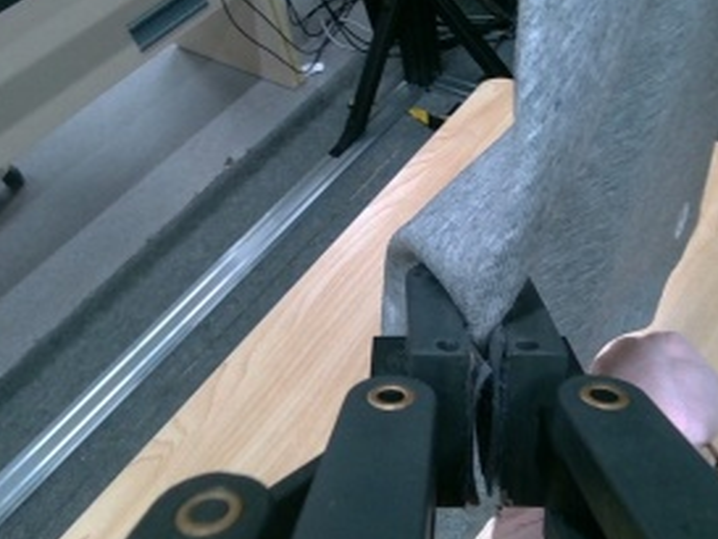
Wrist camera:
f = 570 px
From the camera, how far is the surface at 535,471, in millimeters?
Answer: About 79 mm.
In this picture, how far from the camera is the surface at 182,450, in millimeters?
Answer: About 447 mm.
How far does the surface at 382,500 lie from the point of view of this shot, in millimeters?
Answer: About 56 mm.
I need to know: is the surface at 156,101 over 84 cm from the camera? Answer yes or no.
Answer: Yes.
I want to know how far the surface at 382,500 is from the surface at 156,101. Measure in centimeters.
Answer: About 190.1 cm.
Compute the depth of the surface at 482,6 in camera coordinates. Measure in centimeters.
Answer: About 160.0 cm.
